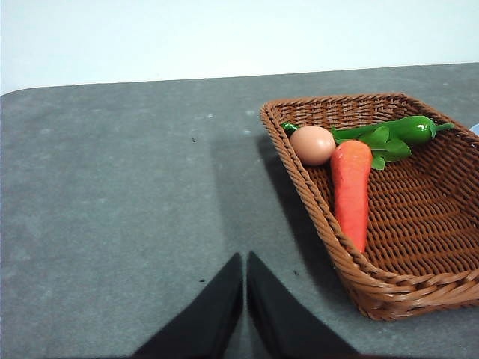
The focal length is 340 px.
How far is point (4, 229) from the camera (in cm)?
31.6
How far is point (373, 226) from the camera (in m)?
0.30
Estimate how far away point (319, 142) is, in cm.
36.0
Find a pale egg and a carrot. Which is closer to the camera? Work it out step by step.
Pale egg: pixel (313, 144), depth ≈ 36.1 cm
Carrot: pixel (351, 191), depth ≈ 29.3 cm
Comparison: 29.3 < 36.1
Answer: carrot
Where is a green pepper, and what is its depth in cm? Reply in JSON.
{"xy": [408, 129], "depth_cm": 36.2}
